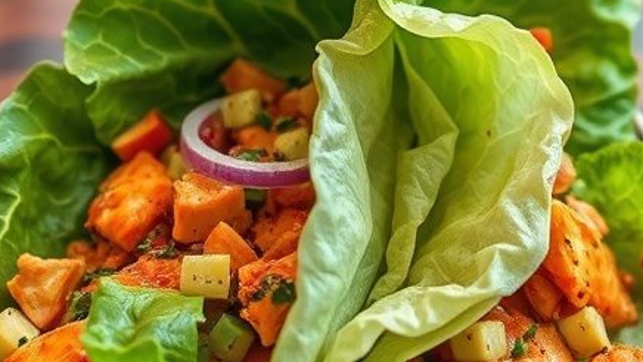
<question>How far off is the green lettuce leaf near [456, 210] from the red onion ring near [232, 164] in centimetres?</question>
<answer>6.8</answer>
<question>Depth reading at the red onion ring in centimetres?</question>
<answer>53.7</answer>
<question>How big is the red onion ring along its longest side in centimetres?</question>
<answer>3.9</answer>
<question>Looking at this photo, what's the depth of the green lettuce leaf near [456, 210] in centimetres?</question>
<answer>51.8</answer>
